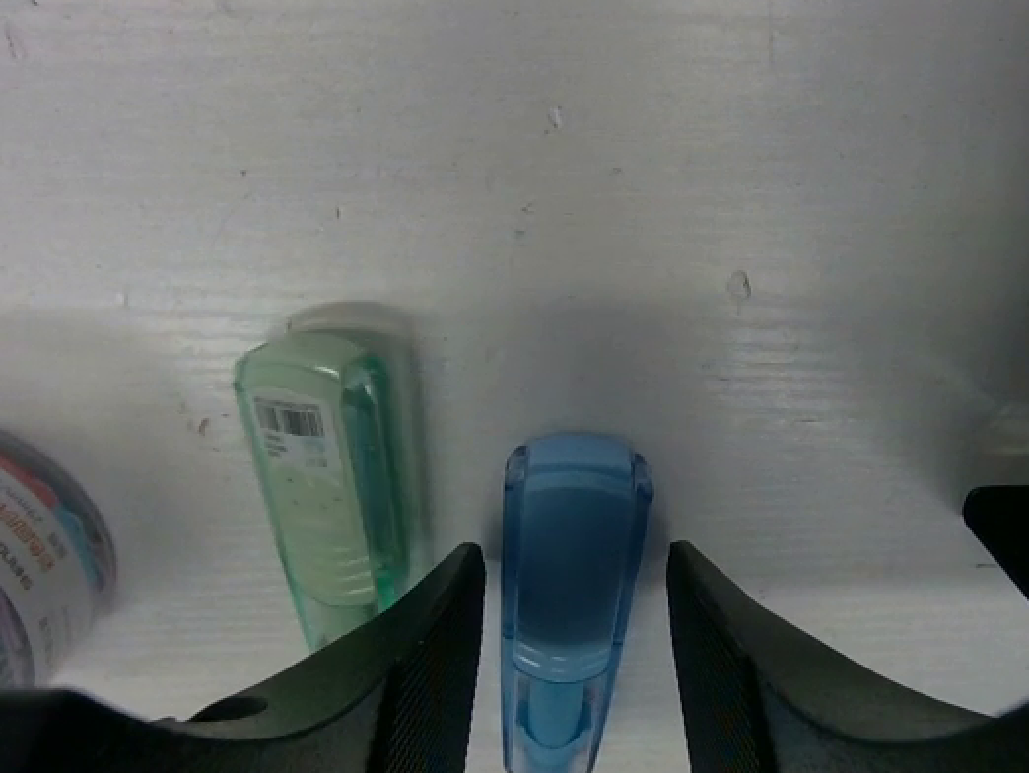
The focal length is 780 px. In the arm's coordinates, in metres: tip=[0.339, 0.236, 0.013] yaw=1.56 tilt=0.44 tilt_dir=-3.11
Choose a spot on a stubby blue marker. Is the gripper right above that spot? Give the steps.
Stubby blue marker: pixel (578, 490)
Spot straight below the gripper: (576, 541)
Gap right in the image: about 0.001 m
Gap up in the image: about 0.015 m
Image right, in the arm's axes = (cos(yaw), sin(yaw)) = (cos(1.56), sin(1.56)) = (0.011, 1.000)
Image up, in the arm's axes = (-sin(yaw), cos(yaw)) = (-1.000, 0.011)
Move = gap right * image right + gap up * image up = 0.001 * (0.011, 1.000) + 0.015 * (-1.000, 0.011) = (-0.015, 0.001) m
New position = tip + move = (0.339, 0.236) + (-0.015, 0.001) = (0.324, 0.237) m
Distance to move = sqrt((-0.015)^2 + 0.001^2) = 0.015 m
Lined up (within 0.02 m)? 0.015 < 0.02, so yes
